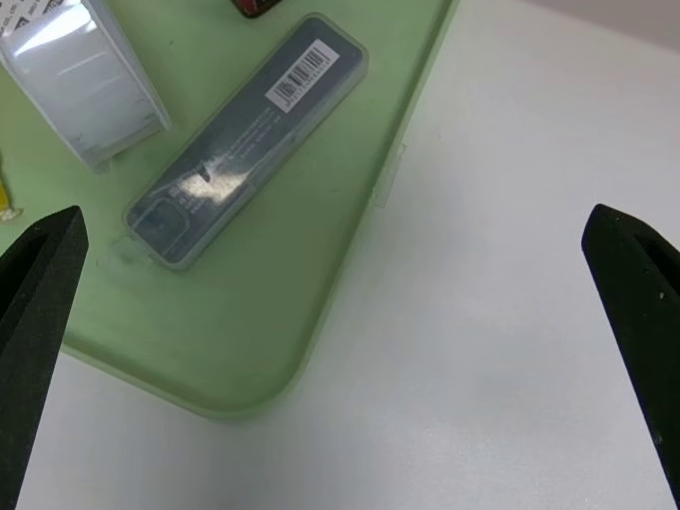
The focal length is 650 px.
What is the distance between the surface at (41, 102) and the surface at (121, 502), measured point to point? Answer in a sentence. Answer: Measured in 3D, the distance from the surface at (41, 102) to the surface at (121, 502) is 0.166 metres.
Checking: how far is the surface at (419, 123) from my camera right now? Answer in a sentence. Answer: Along the camera's viewing axis, the surface at (419, 123) is 0.295 metres out.
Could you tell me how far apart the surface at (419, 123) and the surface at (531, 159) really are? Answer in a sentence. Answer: Going straight from the surface at (419, 123) to the surface at (531, 159) covers 0.051 metres.
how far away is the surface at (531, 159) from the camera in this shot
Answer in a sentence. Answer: The photo places the surface at (531, 159) at a depth of 0.293 metres.
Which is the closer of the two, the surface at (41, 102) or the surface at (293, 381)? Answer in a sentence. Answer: Of the surface at (41, 102) and the surface at (293, 381), the shallower in depth is the surface at (41, 102).
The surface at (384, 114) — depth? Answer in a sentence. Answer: In camera coordinates, the surface at (384, 114) has a depth of 0.292 metres.
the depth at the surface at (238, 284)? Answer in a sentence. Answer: The surface at (238, 284) lies at roughly 0.278 metres from the camera.
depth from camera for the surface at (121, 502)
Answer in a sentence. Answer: The surface at (121, 502) has a depth from the camera of 0.264 metres.
